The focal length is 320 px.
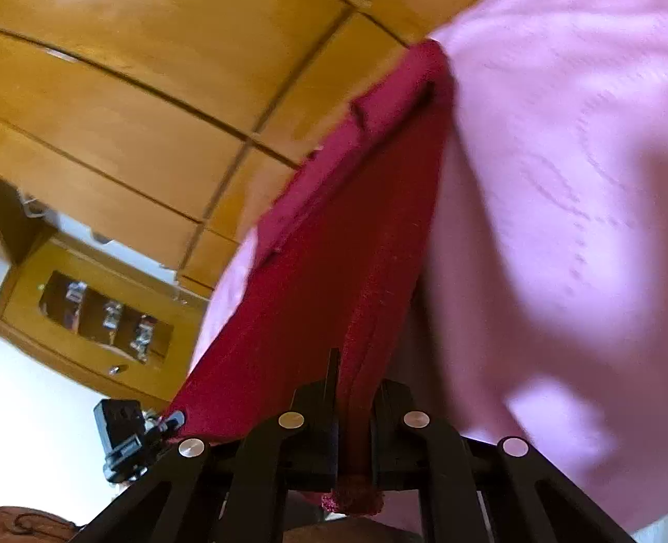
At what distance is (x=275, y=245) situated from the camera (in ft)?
1.66

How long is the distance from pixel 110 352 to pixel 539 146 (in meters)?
2.59

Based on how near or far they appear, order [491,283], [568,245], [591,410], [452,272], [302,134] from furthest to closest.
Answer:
[302,134] → [452,272] → [491,283] → [568,245] → [591,410]

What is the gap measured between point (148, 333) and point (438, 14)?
2.55 m

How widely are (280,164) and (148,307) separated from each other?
73.80 inches

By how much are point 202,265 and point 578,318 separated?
1177 mm

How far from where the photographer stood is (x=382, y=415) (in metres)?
0.08

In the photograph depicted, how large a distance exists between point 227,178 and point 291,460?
2.675 feet

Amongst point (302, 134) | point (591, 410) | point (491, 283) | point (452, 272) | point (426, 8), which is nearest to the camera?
point (591, 410)

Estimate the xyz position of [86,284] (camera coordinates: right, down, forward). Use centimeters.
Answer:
(-179.8, 8.3, 179.8)

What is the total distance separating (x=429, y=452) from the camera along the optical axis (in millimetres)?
64

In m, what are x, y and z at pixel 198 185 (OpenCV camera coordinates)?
(-0.377, -0.238, 0.801)

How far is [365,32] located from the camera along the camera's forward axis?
0.45m

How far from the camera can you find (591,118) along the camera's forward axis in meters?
0.12

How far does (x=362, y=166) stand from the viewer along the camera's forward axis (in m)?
0.35

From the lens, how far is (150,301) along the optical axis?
6.727 ft

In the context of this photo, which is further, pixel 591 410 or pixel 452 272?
pixel 452 272

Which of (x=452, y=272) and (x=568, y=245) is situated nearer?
(x=568, y=245)

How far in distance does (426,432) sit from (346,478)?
0.092 ft

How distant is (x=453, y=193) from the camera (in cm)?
20.8

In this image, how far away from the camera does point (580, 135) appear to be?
0.424ft

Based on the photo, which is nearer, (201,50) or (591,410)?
(591,410)

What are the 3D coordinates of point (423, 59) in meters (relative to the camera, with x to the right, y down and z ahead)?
(0.104, -0.258, 0.314)
